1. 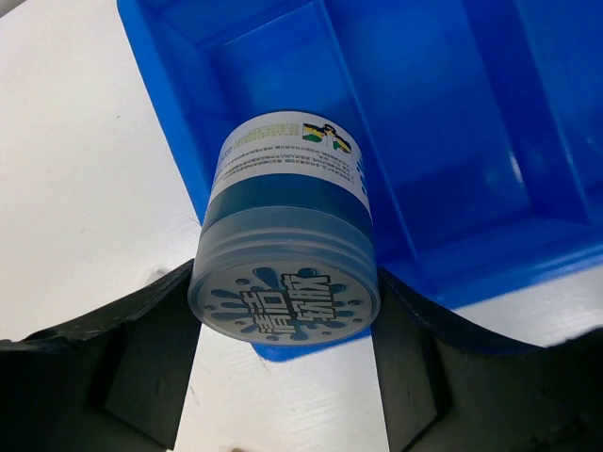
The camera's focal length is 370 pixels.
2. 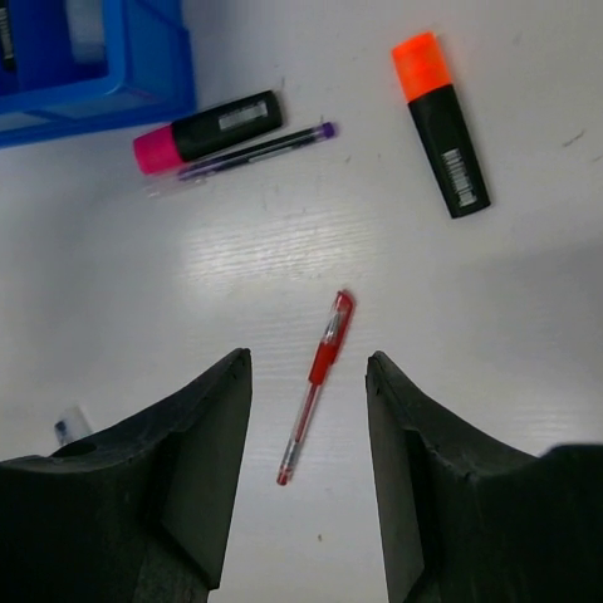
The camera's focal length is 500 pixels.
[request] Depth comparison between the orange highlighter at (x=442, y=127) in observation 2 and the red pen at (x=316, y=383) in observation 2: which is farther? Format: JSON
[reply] {"answer": "red pen"}
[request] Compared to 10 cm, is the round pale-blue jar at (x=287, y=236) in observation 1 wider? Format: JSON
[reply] {"answer": false}
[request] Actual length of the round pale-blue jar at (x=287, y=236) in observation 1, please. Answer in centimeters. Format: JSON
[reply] {"answer_cm": 8.8}
